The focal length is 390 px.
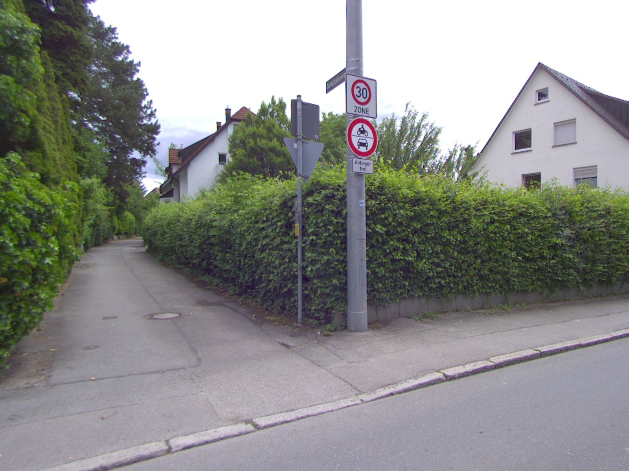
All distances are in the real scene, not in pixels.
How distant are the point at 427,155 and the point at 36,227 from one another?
18729 millimetres

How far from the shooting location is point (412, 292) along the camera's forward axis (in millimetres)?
7003

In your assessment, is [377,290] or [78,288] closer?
[377,290]

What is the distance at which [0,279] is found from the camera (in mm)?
3803

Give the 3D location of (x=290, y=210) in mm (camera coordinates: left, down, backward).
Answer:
(440, -424, -6912)

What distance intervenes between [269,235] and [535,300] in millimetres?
6260

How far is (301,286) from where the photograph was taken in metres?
6.63

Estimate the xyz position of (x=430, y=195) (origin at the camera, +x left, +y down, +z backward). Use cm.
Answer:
(-213, -71, -717)

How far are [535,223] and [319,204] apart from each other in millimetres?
5504

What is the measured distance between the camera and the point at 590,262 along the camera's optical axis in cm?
1021

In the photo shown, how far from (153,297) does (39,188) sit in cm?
475

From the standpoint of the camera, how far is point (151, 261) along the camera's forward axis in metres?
17.4

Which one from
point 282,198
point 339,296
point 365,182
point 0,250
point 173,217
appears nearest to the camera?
point 0,250

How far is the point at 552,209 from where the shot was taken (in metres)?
9.21

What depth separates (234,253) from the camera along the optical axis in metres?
9.17

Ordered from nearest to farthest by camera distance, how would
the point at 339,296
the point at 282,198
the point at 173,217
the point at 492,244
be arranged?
the point at 339,296 → the point at 282,198 → the point at 492,244 → the point at 173,217

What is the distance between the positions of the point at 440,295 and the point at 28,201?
651cm

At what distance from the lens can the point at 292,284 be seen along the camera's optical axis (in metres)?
6.81

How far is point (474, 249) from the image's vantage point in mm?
7719

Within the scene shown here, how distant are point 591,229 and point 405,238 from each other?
6.17 meters

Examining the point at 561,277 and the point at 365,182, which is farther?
the point at 561,277

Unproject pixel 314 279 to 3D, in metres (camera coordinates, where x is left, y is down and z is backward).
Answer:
(0.01, 0.69, -6.25)

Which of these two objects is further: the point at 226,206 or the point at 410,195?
the point at 226,206
